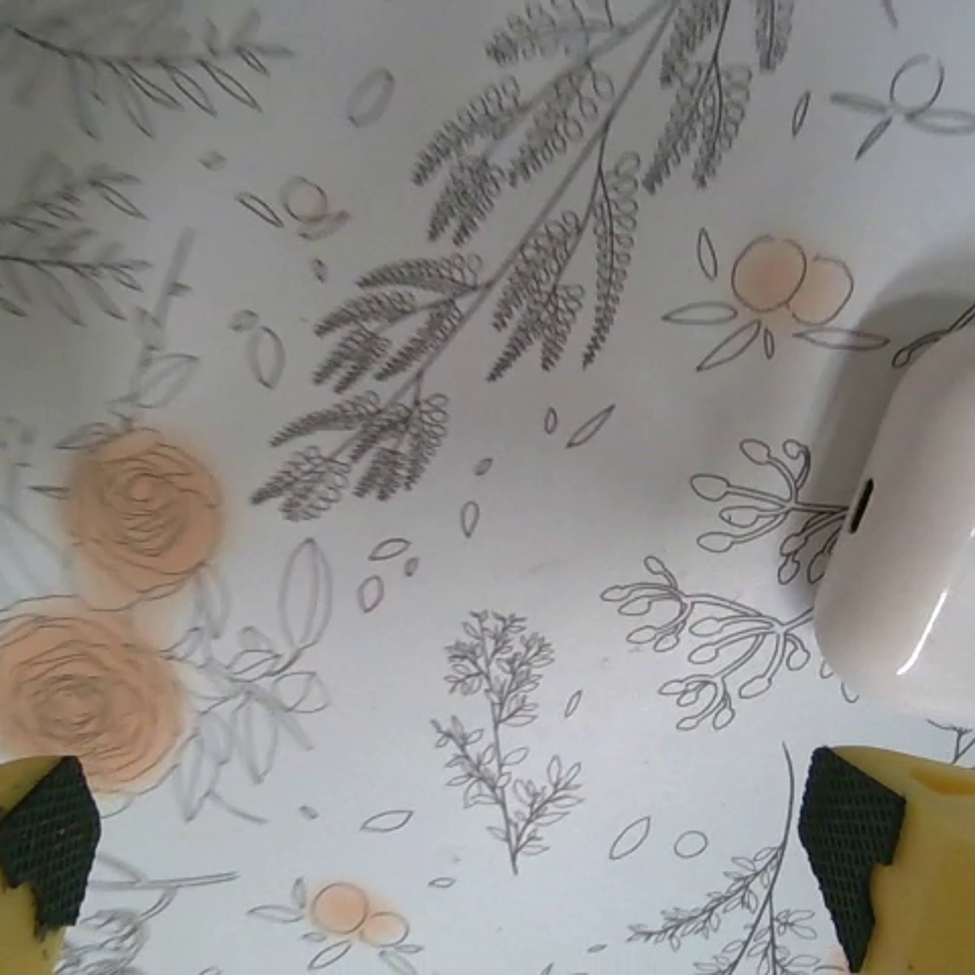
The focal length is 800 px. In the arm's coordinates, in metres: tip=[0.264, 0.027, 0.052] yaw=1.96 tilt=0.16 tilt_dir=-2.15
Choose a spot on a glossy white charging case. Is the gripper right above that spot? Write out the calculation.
Glossy white charging case: pixel (965, 527)
Going straight down, the gripper lands at: (471, 622)
Offset right in the picture ~ 0.067 m
Offset up in the picture ~ 0.024 m
Picture right, in the arm's axes = (cos(yaw), sin(yaw)) = (cos(1.96), sin(1.96)) = (-0.379, 0.925)
Picture up, in the arm's axes = (-sin(yaw), cos(yaw)) = (-0.925, -0.379)
Move = offset right * picture right + offset up * picture up = 0.067 * (-0.379, 0.925) + 0.024 * (-0.925, -0.379) = (-0.048, 0.053) m
Target = tip + move = (0.264, 0.027) + (-0.048, 0.053) = (0.216, 0.080) m
Length of the move = sqrt((-0.048)**2 + 0.053**2) = 0.072 m
Lined up (within 0.02 m)? 0.072 >= 0.02, so no
